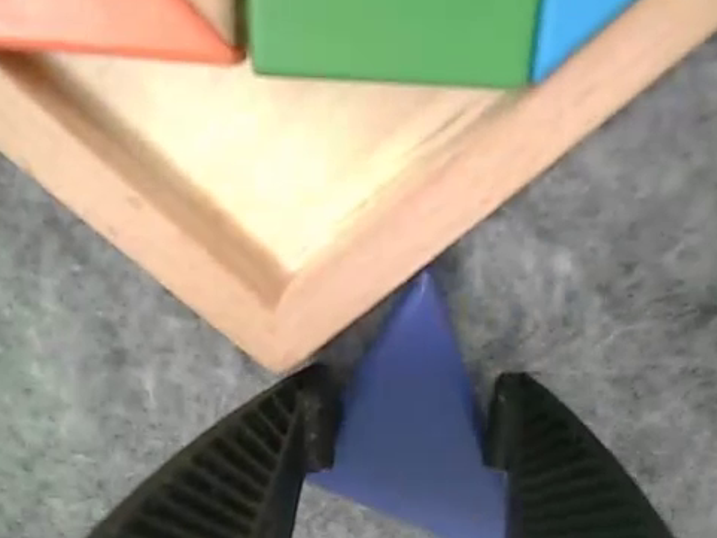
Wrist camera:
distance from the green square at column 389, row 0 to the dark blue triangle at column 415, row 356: 2.2 inches
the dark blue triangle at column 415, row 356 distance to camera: 4.4 inches
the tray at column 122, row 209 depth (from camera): 4.1 inches
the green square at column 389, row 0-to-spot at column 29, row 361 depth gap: 1.7 inches
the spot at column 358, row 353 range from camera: 4.7 inches
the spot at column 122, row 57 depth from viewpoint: 4.0 inches
